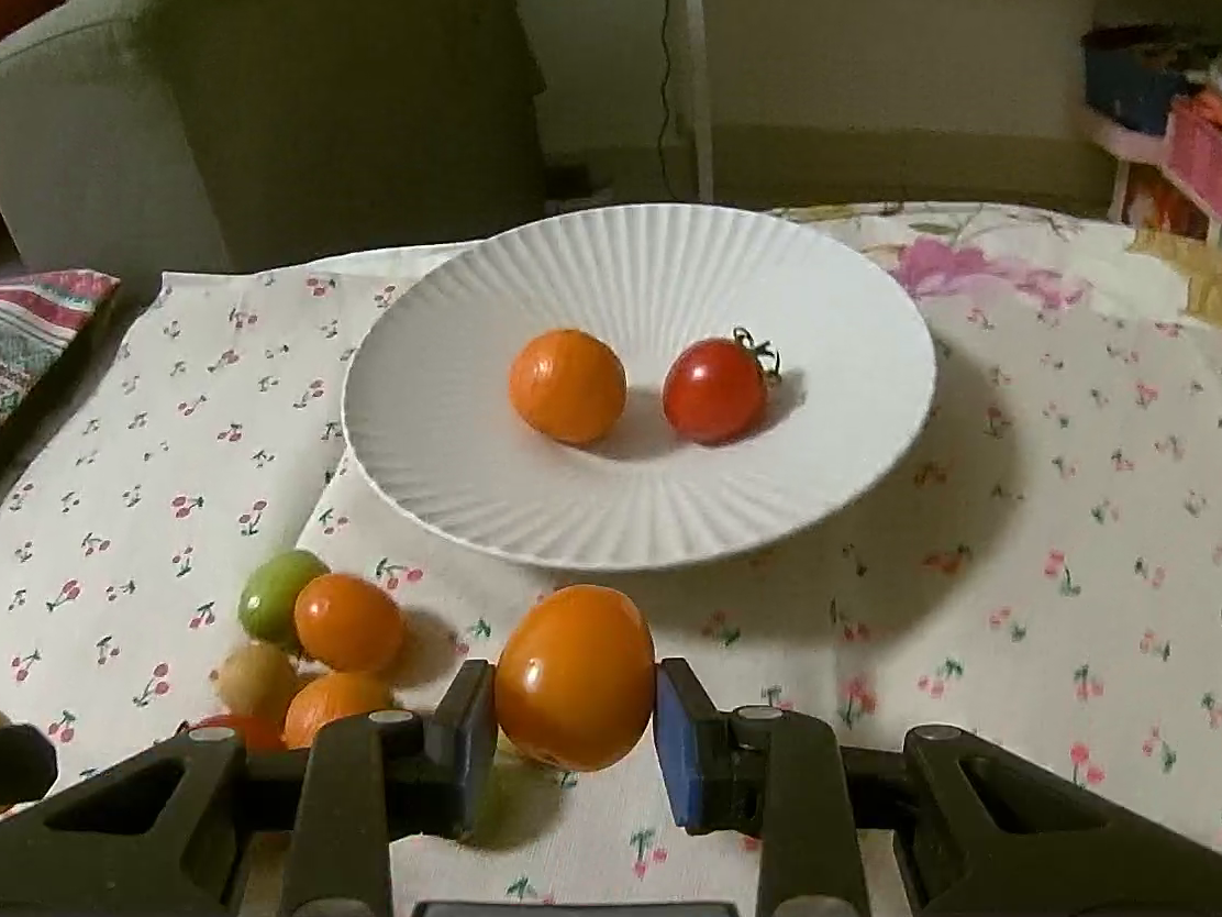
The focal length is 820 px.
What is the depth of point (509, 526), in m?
0.242
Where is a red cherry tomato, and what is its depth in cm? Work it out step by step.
Location: (715, 390)
Edge pixels: (662, 402), (765, 381)
Apparent span = √((765 - 662)² + (402 - 381)²) = 105 px
Real span ≈ 3.7 cm
Depth = focal length · real span / apparent span = 820 · 3.7 / 105 = 28.9 cm
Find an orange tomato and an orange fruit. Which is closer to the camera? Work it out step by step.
Orange tomato: at (574, 676), depth ≈ 13.5 cm
Orange fruit: at (567, 385), depth ≈ 28.1 cm
Comparison: 13.5 < 28.1
Closer to the camera: orange tomato
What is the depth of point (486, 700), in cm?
12.9
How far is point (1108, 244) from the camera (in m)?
0.380
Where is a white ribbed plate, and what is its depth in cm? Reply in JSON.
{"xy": [854, 293], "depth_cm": 30.1}
